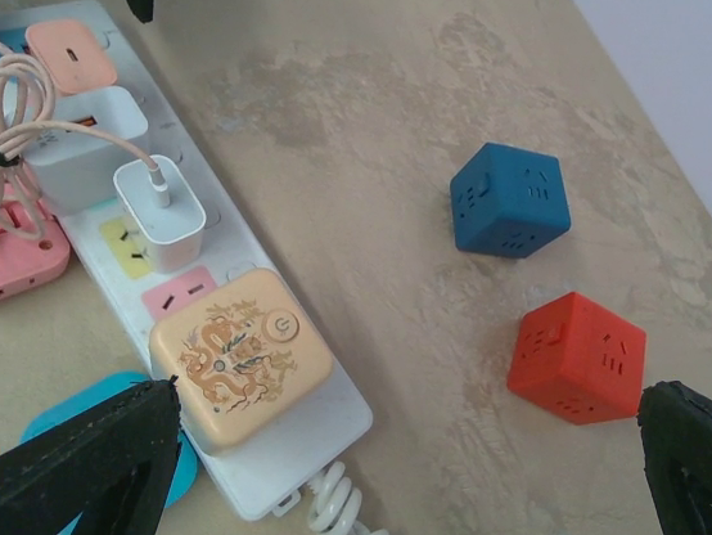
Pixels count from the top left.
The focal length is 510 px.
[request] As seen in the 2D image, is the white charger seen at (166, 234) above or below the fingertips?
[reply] above
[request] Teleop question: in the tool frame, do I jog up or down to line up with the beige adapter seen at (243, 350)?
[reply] down
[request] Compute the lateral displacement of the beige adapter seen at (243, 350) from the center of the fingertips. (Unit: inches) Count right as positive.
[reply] -2.5
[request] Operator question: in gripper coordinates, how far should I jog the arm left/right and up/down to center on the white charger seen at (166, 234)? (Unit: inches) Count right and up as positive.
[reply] [-4.1, -0.8]
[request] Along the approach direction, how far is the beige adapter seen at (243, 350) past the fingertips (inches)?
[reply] 3.2
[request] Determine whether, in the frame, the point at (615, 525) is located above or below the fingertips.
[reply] below
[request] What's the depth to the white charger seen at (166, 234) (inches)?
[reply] 8.4
